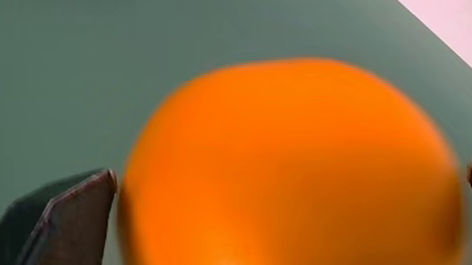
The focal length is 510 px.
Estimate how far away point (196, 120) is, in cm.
9.7
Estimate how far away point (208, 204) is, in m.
0.088
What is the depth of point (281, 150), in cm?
9.0
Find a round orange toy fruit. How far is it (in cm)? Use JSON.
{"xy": [291, 220], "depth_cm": 8.2}
